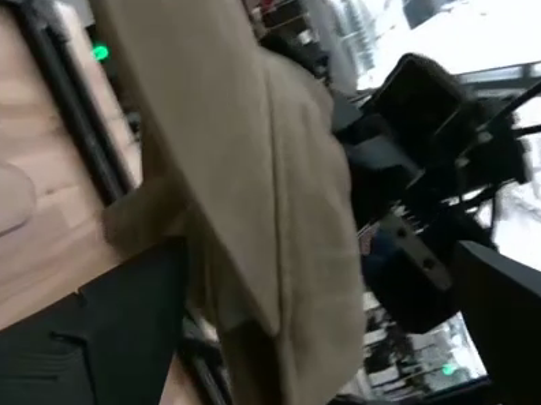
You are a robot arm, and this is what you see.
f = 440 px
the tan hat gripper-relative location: 24 mm to the left, then 12 mm up, then 21 mm forward
